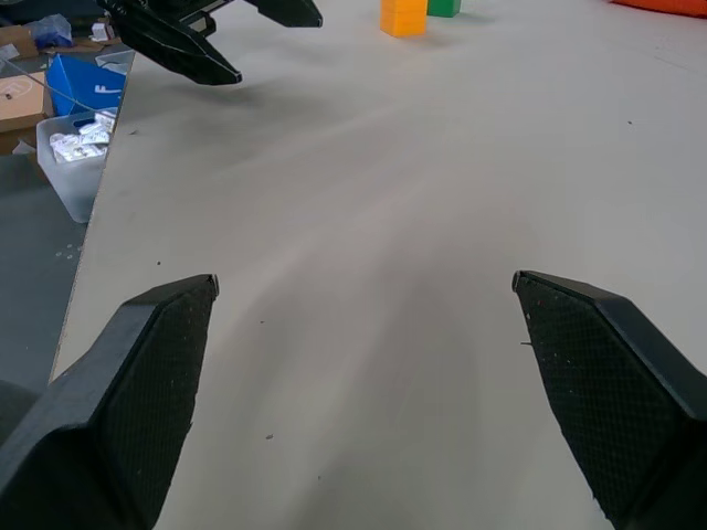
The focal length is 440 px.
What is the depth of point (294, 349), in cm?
13.2
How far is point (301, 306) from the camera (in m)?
0.145
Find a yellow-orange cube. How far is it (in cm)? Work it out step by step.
Location: (403, 17)
Opposite edges: (380, 24), (425, 24)
Apparent size = 425 - 380 = 45 px
Actual size: about 4.0 cm
Distance = focal length * actual size / apparent size = 440 * 4.0 / 45 = 39.1 cm
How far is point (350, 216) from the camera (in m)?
0.182
